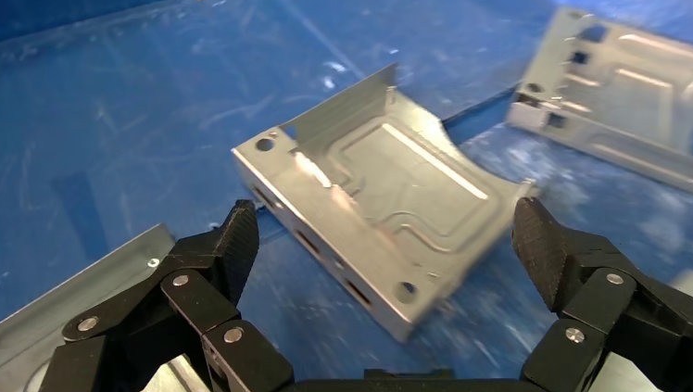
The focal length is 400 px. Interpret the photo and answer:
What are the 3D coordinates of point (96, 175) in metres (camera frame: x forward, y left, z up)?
(0.206, 0.125, 0.010)

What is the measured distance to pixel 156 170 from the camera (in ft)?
0.682

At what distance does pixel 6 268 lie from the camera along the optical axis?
17.4 cm

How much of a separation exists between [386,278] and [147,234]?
97mm

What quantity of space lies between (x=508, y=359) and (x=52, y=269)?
18.8cm

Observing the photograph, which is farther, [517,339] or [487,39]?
[487,39]

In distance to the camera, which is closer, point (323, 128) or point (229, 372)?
point (229, 372)

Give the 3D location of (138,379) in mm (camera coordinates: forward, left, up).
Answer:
(101, 51, -45)

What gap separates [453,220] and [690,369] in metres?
0.104

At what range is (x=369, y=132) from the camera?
0.727 ft

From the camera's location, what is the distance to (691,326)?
0.283 ft

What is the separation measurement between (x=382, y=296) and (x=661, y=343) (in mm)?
78

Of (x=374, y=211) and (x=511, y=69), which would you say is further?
(x=511, y=69)

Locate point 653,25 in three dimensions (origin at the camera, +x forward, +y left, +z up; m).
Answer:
(0.277, -0.221, 0.123)

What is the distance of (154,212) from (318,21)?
0.188m

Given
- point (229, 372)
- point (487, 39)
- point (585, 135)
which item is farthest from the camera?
point (487, 39)

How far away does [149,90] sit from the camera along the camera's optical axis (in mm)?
249

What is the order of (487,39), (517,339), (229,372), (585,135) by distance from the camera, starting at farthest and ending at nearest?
(487,39) → (585,135) → (517,339) → (229,372)

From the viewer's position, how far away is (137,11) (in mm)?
307

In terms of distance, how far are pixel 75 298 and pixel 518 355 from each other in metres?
0.168

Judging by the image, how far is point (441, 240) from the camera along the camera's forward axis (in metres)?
0.176

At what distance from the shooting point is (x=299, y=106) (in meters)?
0.239

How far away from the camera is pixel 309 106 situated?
9.39 inches
